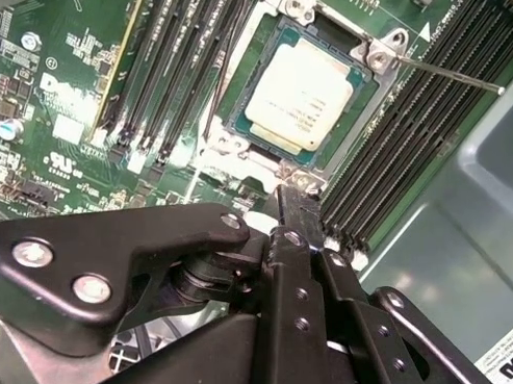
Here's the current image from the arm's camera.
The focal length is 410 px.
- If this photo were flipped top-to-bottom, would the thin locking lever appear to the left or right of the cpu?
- Right
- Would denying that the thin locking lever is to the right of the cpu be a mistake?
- Yes
